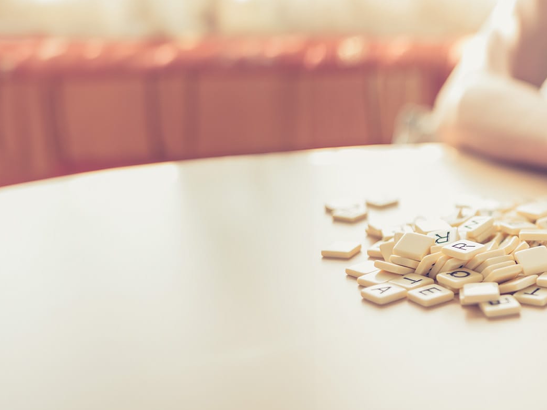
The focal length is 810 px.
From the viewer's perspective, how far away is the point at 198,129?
7.24 feet

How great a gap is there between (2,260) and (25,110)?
5.35 ft

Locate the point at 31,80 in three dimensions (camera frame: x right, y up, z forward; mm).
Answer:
(-632, 326, 2143)

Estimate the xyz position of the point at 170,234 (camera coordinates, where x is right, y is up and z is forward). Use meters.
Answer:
(-0.08, -0.02, 0.68)

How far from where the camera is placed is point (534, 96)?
102cm

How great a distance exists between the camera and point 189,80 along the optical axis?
7.13 ft

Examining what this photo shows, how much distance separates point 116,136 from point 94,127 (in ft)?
0.20

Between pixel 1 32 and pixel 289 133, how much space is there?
0.91 meters

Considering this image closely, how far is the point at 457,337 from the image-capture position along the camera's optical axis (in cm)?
46

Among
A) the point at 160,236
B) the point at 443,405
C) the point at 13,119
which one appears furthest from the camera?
the point at 13,119

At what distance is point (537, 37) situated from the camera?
1.22 metres

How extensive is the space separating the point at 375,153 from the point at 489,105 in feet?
0.51

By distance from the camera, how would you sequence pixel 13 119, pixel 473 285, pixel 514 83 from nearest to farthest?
pixel 473 285
pixel 514 83
pixel 13 119

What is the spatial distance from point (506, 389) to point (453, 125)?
0.67 metres

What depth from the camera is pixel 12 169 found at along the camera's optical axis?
2.23 m

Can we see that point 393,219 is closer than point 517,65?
Yes

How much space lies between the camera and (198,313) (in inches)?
19.9

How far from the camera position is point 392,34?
2.50 m

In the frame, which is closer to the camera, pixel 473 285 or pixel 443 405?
pixel 443 405

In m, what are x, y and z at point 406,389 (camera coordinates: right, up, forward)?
(0.07, -0.09, 0.40)

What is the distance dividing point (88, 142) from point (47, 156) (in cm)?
12

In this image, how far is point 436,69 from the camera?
2.21m

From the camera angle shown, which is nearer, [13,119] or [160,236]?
[160,236]
